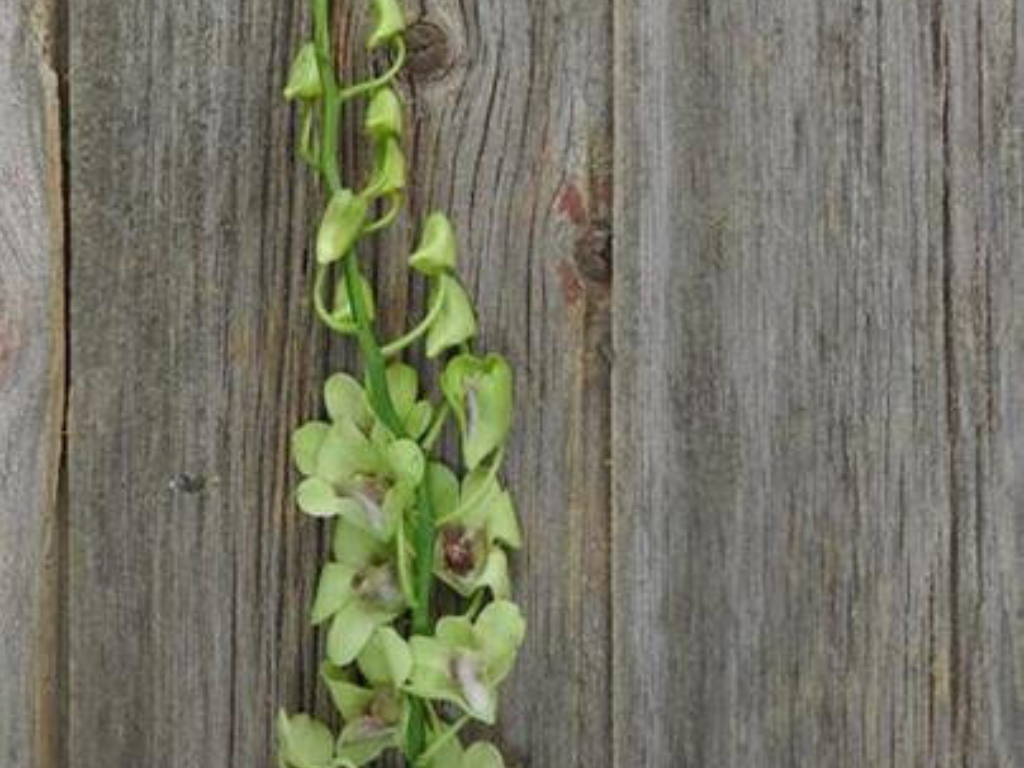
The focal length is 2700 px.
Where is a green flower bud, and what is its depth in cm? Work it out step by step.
Position in the image: (480, 401)
Edge pixels: (477, 356), (482, 460)
Apparent size = √((482 - 477)² + (460 - 356)²) = 104 px
Real size ≈ 2.8 cm
Distance from the camera = focal length · real size / apparent size = 2700 · 2.8 / 104 = 72.7 cm
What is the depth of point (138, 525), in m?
0.753
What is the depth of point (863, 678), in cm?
73.7
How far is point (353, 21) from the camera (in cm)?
74.5
